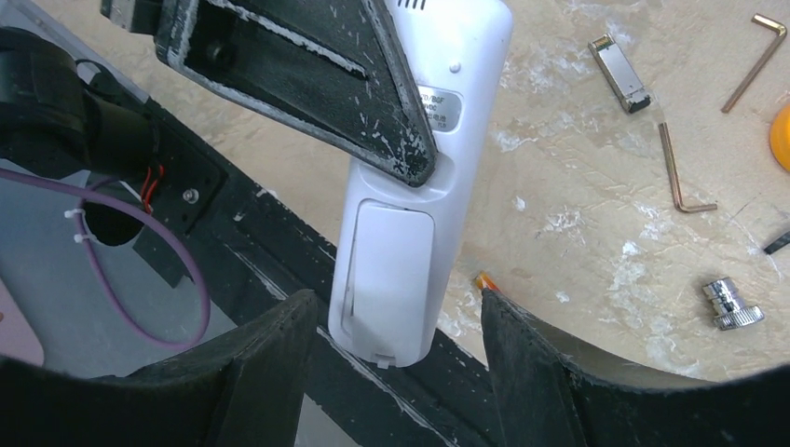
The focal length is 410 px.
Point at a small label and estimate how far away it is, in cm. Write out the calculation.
Location: (445, 107)
Edge pixels: (437, 131), (441, 89)
Span in pixels = √((441 - 437)² + (131 - 89)²) = 42 px
True span ≈ 1.3 cm
Depth = focal length · true span / span in pixels = 410 · 1.3 / 42 = 12.7 cm
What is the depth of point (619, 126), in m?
0.27
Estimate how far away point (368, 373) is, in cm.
31.2
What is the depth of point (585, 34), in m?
0.28
